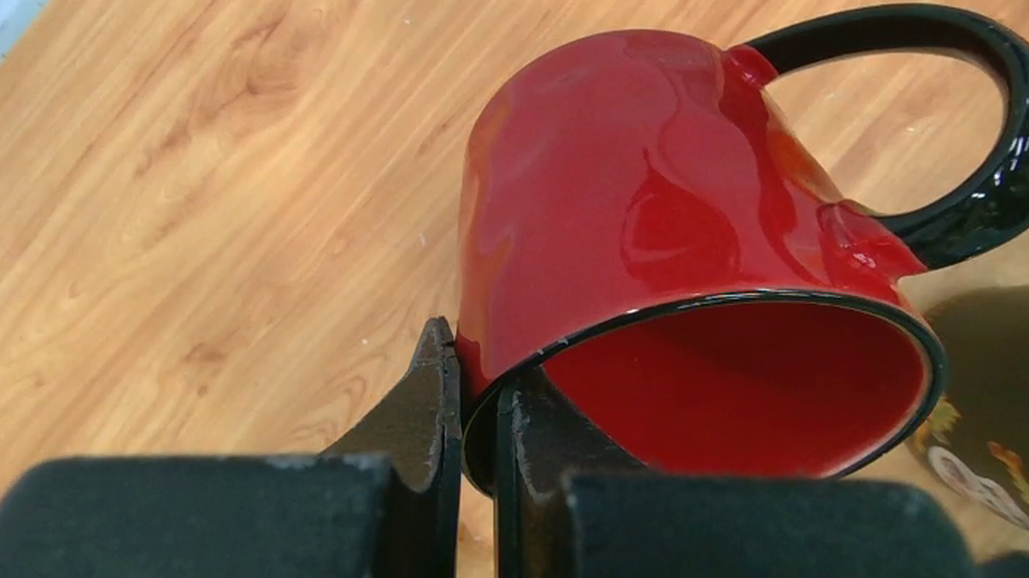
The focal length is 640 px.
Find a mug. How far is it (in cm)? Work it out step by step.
Location: (680, 272)
Edges: (462, 257), (1017, 233)
Size in the image = √((1017 - 462)² + (257 - 233)²) = 556 px
Real size ≈ 9.0 cm
Distance from the camera = focal length × real size / size in the image = 640 × 9.0 / 556 = 10.4 cm
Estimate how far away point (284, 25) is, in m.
0.37
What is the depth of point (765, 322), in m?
0.15
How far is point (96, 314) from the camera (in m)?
0.38
